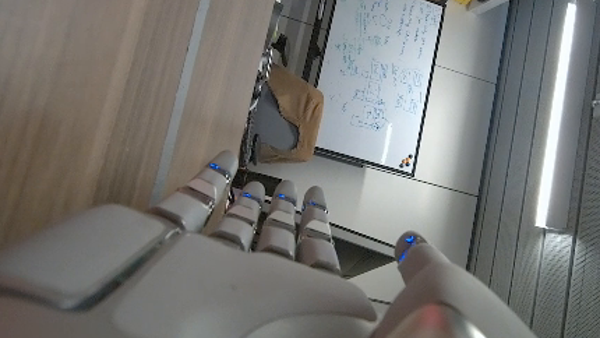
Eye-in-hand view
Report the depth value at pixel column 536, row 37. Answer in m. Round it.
2.0 meters
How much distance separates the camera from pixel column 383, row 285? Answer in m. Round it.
2.2 meters
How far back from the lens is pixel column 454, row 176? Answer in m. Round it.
2.3 meters
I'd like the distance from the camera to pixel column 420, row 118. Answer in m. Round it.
2.0 meters
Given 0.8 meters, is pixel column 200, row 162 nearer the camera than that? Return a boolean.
true
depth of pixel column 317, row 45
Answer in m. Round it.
2.1 meters
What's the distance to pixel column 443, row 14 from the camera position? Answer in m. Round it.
2.1 meters
